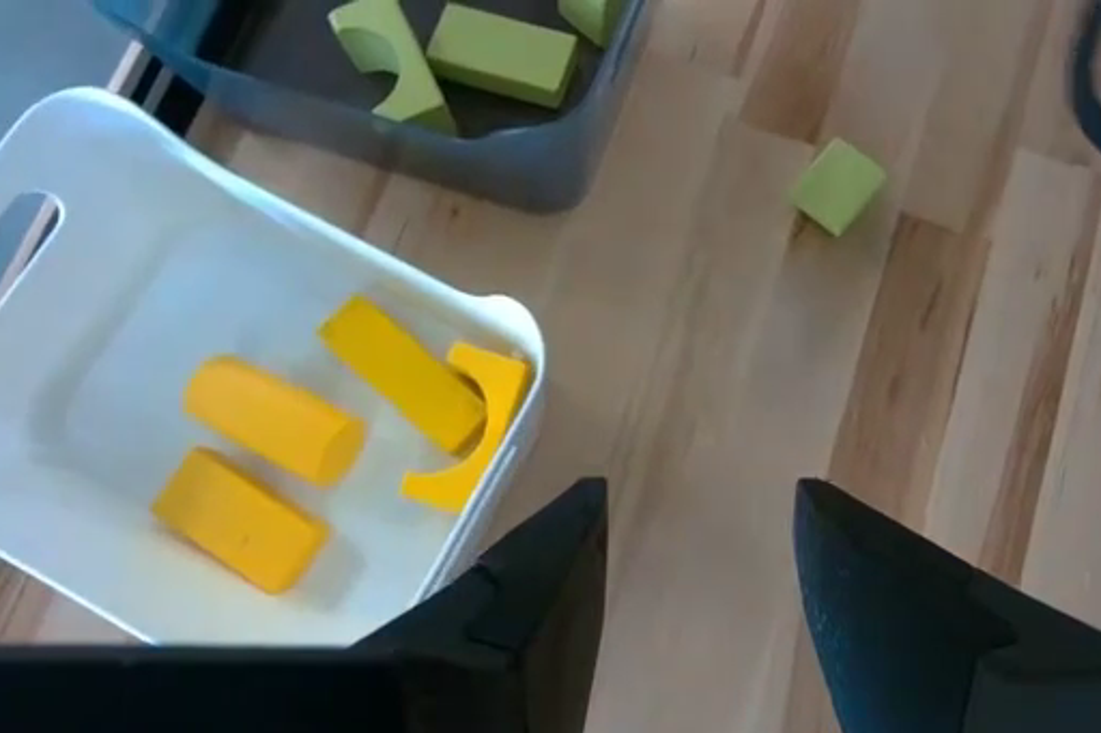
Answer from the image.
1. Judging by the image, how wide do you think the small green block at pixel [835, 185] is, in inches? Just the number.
1.2
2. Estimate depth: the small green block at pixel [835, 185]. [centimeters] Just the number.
30.0
